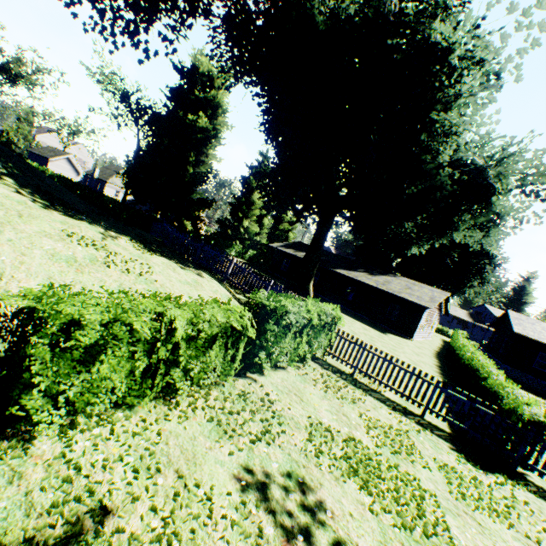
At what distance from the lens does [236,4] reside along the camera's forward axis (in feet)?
57.6

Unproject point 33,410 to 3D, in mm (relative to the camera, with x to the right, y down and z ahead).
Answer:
(-2943, 1694, 3357)

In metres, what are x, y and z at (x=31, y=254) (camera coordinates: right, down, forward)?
(-5.35, -0.41, 6.06)

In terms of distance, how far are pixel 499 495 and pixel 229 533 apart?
22.7ft

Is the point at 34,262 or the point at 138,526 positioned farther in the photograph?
the point at 34,262

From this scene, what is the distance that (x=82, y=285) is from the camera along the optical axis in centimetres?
631

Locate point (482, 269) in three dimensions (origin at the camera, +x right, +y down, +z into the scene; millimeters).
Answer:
(30496, -559, 39750)

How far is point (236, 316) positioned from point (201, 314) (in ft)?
2.84

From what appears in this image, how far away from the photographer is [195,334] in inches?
200

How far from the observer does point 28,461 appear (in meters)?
3.26

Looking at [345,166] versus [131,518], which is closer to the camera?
[131,518]

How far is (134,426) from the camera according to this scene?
14.1ft

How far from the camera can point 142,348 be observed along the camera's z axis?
14.3 ft

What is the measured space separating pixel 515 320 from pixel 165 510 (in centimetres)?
3754

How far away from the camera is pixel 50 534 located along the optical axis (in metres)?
2.65

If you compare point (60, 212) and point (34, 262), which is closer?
point (34, 262)

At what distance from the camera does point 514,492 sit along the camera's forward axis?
678cm

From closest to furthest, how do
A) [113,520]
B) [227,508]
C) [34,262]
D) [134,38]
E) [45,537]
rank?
[45,537], [113,520], [227,508], [34,262], [134,38]

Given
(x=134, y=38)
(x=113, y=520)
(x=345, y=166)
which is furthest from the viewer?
(x=345, y=166)

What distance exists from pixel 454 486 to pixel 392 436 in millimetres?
1490

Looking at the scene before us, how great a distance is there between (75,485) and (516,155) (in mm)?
27076

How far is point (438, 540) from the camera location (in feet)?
14.6

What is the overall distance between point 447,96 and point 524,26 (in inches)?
369
